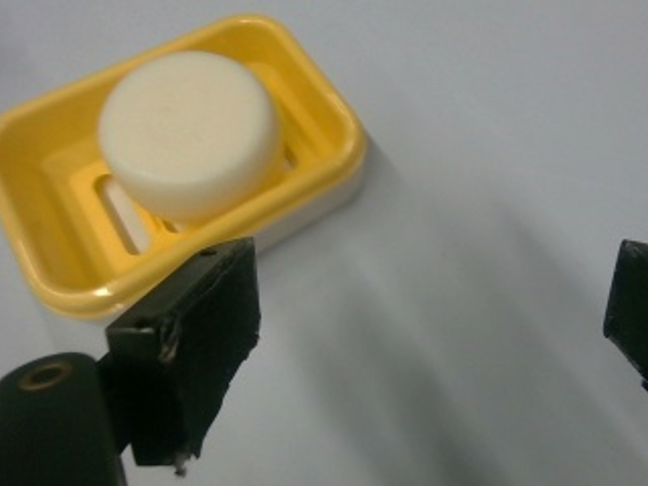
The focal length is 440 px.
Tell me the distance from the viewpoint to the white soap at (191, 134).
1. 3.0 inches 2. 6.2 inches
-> 2.
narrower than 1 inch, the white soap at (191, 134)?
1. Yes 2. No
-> 2.
